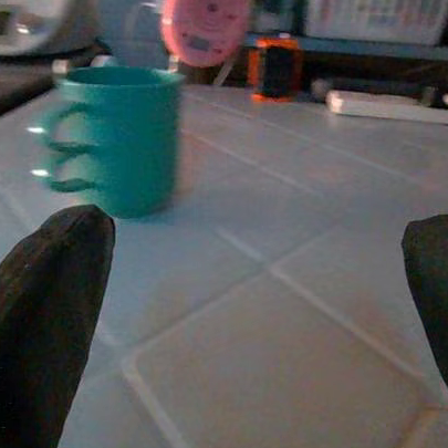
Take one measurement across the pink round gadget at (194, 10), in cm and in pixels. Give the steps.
Actual span ≈ 12.9 cm
Endpoints: (164, 3), (246, 24)
Span in the image = √((246 − 164)² + (24 − 3)²) = 85 px
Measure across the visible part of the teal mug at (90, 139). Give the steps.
Actual span ≈ 8.6 cm
Endpoints: (39, 136), (177, 146)
Span in the image = √((177 − 39)² + (146 − 136)²) = 138 px
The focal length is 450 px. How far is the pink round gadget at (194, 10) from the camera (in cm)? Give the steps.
Depth = focal length × actual span / span in the image = 450 × 12.9 / 85 = 68.3 cm
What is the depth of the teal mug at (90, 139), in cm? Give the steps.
Depth = focal length × actual span / span in the image = 450 × 8.6 / 138 = 28.0 cm
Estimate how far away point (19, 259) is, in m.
0.073
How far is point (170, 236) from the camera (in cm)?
29.7
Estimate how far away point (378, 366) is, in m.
0.200
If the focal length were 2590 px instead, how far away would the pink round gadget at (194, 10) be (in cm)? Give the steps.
Depth = focal length × actual span / span in the image = 2590 × 12.9 / 85 = 393.1 cm
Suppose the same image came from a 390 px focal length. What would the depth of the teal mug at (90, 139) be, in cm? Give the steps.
Depth = focal length × actual span / span in the image = 390 × 8.6 / 138 = 24.3 cm
